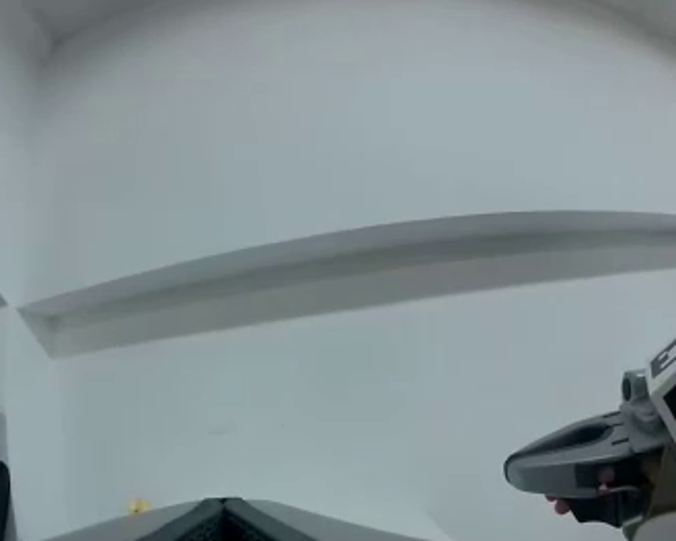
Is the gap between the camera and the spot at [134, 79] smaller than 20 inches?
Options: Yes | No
No
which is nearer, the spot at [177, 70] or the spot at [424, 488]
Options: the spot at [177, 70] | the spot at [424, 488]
the spot at [424, 488]
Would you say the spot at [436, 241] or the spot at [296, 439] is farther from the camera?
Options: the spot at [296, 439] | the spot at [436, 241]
the spot at [436, 241]
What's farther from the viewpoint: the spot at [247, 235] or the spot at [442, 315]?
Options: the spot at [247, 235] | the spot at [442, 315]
the spot at [442, 315]
